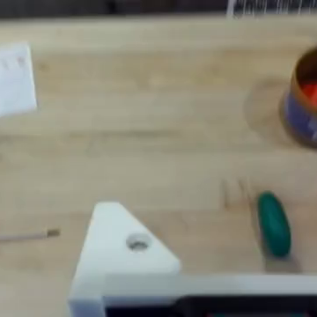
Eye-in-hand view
> Work out how far the paper slip at [9, 79] is from the vegetable at [273, 224]. (Unit: cm) No need to be exact.
51 cm
> Is the paper slip at [9, 79] in excess of 30 cm from the lens? Reply YES or NO.
YES
> How far from the camera would you say the vegetable at [273, 224] is? (Unit: cm) No need to be exact.
39 cm
